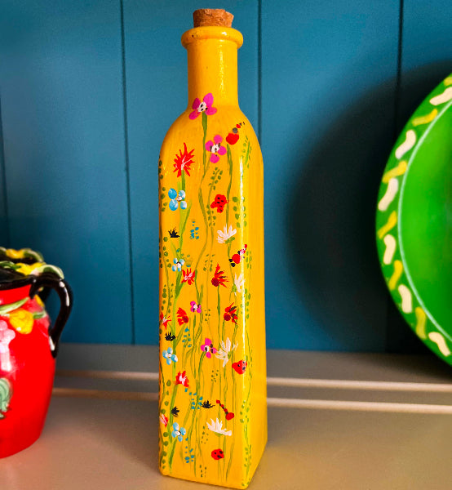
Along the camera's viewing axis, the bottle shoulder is 46cm out.
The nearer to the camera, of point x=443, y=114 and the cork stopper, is the cork stopper.
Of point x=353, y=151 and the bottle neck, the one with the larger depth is point x=353, y=151.
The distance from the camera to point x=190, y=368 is 47cm.
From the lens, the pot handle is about 53cm away.
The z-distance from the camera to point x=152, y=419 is 56cm.
